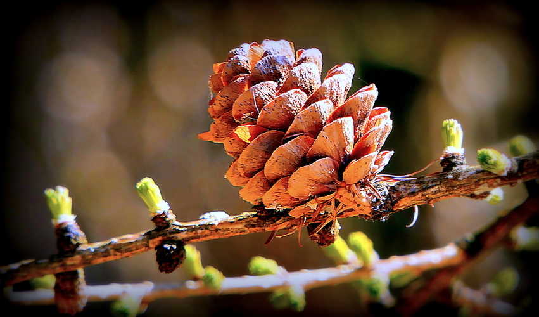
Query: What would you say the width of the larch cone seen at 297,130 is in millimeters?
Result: about 26 millimeters
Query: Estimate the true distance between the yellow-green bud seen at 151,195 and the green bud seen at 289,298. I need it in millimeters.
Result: about 37 millimeters
